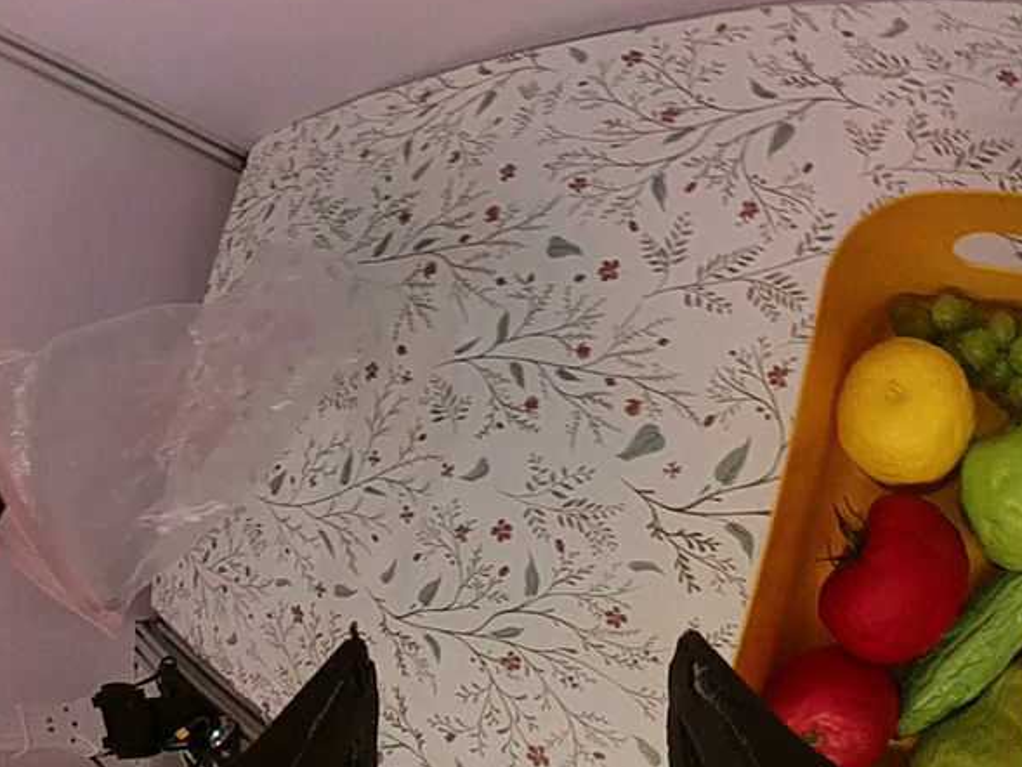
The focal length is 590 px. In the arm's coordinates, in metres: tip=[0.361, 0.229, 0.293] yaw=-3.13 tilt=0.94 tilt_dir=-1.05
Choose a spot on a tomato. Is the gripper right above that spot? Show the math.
Tomato: at (894, 594)
Going straight down, the gripper lands at: (780, 575)
Gap right in the picture ≈ 0.065 m
Gap up in the picture ≈ -0.012 m
Picture right, in the arm's axes = (cos(yaw), sin(yaw)) = (cos(-3.13), sin(-3.13)) = (-1.000, -0.012)
Picture up, in the arm's axes = (-sin(yaw), cos(yaw)) = (0.012, -1.000)
Move = gap right * picture right + gap up * picture up = 0.065 * (-1.000, -0.012) + (-0.012) * (0.012, -1.000) = (-0.065, 0.011) m
Target = tip + move = (0.361, 0.229) + (-0.065, 0.011) = (0.296, 0.240) m
Length of the move = sqrt((-0.065)^2 + 0.011^2) = 0.066 m
Lined up (within 0.02 m)? 0.066 >= 0.02, so no
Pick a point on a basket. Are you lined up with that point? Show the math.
Basket: at (897, 252)
Going straight down, the gripper lands at: (780, 575)
Gap right in the picture ≈ 0.095 m
Gap up in the picture ≈ 0.143 m
Picture right, in the arm's axes = (cos(yaw), sin(yaw)) = (cos(-3.13), sin(-3.13)) = (-1.000, -0.012)
Picture up, in the arm's axes = (-sin(yaw), cos(yaw)) = (0.012, -1.000)
Move = gap right * picture right + gap up * picture up = 0.095 * (-1.000, -0.012) + 0.143 * (0.012, -1.000) = (-0.093, -0.144) m
Target = tip + move = (0.361, 0.229) + (-0.093, -0.144) = (0.268, 0.085) m
Length of the move = sqrt((-0.093)^2 + (-0.144)^2) = 0.171 m
Lined up (within 0.02 m)? 0.171 >= 0.02, so no
